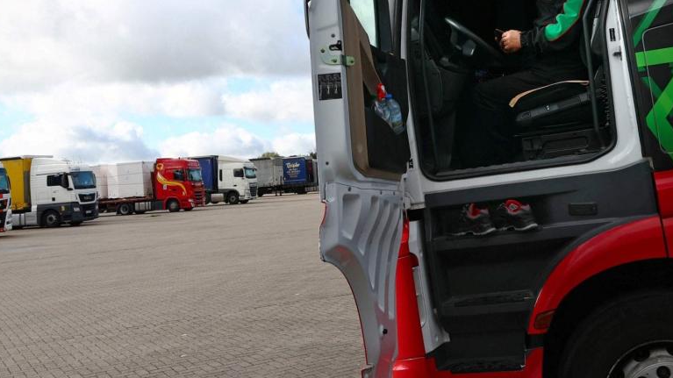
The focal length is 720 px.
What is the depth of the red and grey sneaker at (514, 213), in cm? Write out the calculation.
Edge pixels: (495, 224), (538, 224)
Actual size across the view ≈ 18.4 cm
Size in the image = 538 − 495 = 43 px
Depth = focal length × actual size ÷ size in the image = 720 × 18.4 ÷ 43 = 308.1 cm
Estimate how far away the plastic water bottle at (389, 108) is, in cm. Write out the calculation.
Edge pixels: (376, 93), (404, 130)
Actual size across the view ≈ 19.9 cm
Size in the image = √((404 − 376)² + (130 − 93)²) = 46 px
Depth = focal length × actual size ÷ size in the image = 720 × 19.9 ÷ 46 = 311.5 cm
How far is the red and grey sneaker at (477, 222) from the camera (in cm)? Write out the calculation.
Edge pixels: (454, 230), (496, 230)
Actual size across the view ≈ 18.5 cm
Size in the image = 496 − 454 = 42 px
Depth = focal length × actual size ÷ size in the image = 720 × 18.5 ÷ 42 = 317.1 cm
